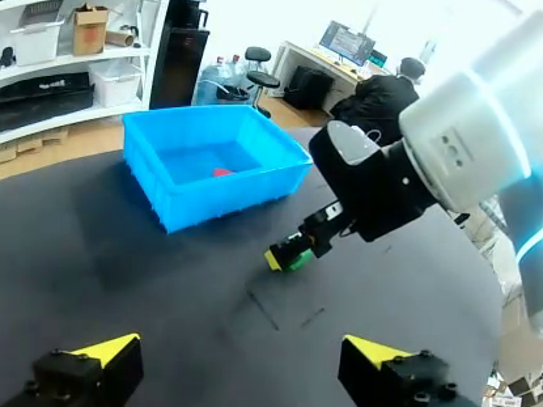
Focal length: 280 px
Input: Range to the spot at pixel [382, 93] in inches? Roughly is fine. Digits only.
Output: 68
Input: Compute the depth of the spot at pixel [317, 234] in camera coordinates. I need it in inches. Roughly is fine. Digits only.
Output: 10
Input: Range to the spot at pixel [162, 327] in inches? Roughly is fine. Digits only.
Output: 8
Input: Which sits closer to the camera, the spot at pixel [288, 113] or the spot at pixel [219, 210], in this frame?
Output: spot at pixel [219, 210]
